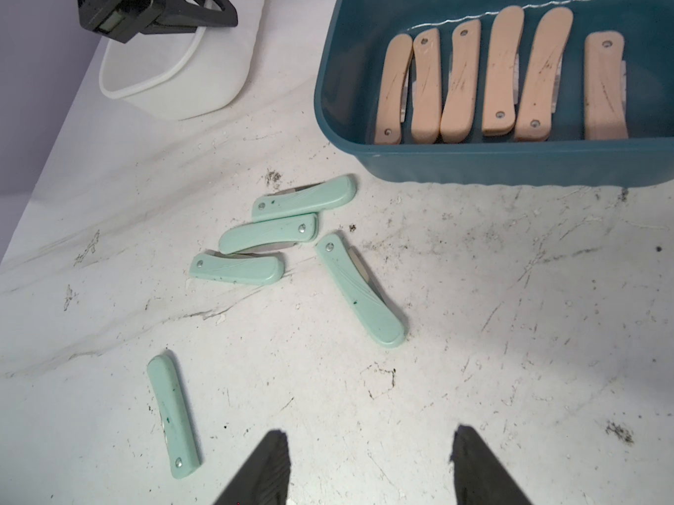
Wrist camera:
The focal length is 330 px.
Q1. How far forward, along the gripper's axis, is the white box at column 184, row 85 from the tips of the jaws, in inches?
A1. roughly 11.0 in

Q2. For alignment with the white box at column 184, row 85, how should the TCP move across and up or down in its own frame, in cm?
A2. left: 17.2 cm, then up: 8.4 cm

